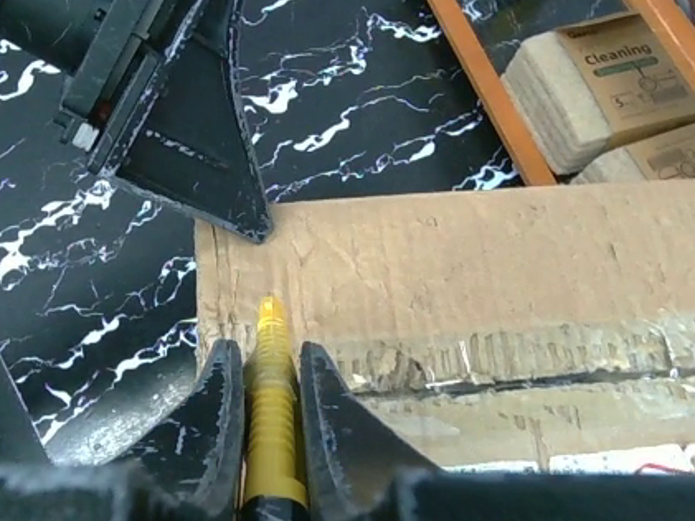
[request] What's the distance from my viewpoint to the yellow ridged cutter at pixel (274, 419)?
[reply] 114 mm.
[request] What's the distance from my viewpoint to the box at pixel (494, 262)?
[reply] 295 mm.
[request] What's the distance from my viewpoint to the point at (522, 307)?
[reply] 287 mm.
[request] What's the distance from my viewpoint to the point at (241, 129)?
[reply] 251 mm.
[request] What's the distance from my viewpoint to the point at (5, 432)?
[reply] 427 mm.
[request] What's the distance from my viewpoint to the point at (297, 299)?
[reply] 281 mm.
